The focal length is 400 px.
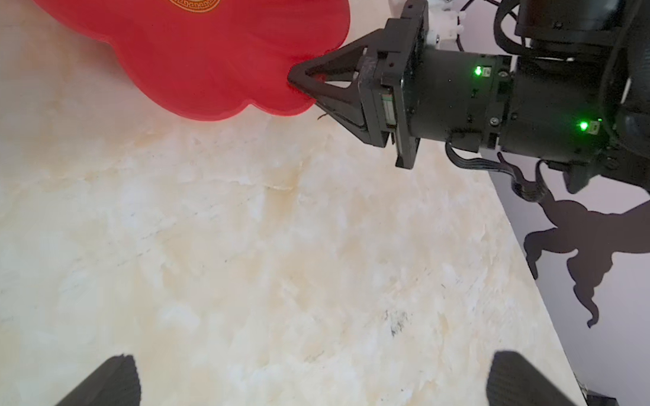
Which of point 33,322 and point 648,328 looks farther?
point 648,328

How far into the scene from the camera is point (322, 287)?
0.316 m

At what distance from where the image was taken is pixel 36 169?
20.6cm

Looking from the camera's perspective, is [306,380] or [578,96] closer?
[578,96]

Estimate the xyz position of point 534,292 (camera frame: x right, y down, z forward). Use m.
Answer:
(0.268, 0.104, 0.537)

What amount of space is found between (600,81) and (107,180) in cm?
28.3

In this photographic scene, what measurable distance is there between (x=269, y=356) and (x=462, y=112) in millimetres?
192

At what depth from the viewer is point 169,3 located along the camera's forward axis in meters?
0.272

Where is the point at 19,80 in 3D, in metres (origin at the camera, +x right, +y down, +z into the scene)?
(-0.170, -0.064, 0.207)

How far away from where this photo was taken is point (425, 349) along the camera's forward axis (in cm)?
37.8

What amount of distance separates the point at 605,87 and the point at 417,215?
0.729 ft

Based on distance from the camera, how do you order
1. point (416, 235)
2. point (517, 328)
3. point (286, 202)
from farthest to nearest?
point (517, 328)
point (416, 235)
point (286, 202)

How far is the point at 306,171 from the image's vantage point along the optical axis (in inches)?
12.99

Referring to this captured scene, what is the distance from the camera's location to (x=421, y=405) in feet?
1.179

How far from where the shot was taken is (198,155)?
10.56 inches

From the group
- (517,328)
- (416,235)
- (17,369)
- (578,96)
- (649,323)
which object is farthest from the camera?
(649,323)

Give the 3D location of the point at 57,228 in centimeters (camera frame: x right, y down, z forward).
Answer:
(-14.3, 1.2, 20.8)

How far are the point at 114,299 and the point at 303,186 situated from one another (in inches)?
6.14

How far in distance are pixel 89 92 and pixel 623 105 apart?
29.8 cm

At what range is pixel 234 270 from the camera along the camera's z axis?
0.271 meters

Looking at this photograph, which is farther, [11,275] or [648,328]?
[648,328]

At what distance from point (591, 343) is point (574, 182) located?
0.473 meters

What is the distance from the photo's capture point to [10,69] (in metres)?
0.205
